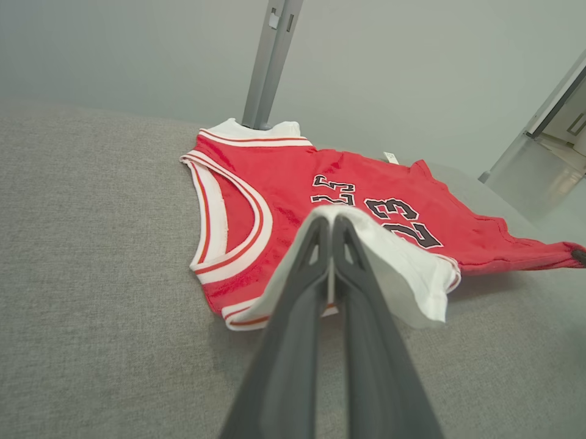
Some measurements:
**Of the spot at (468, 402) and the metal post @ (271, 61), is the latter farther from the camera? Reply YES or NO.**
YES

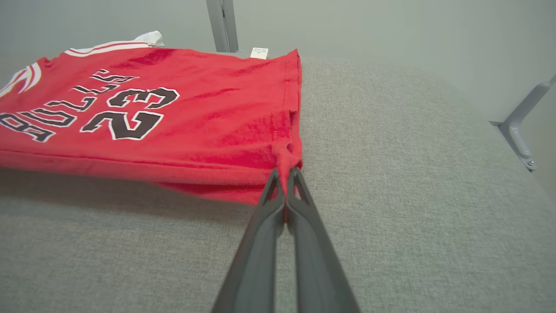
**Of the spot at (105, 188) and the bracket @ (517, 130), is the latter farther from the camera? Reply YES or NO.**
YES

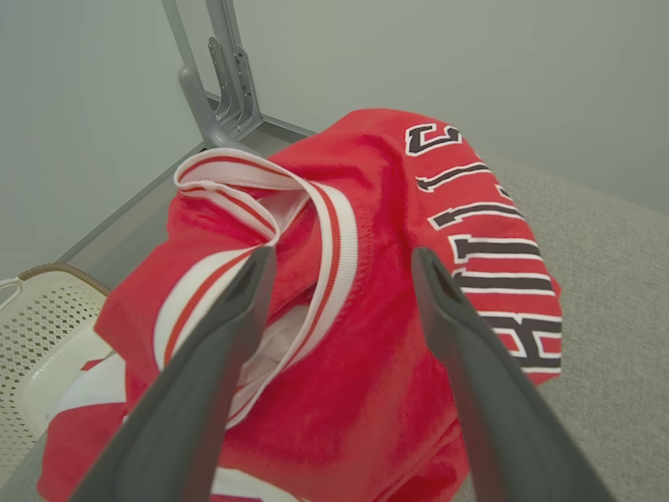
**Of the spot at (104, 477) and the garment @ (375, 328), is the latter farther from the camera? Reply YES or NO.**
YES

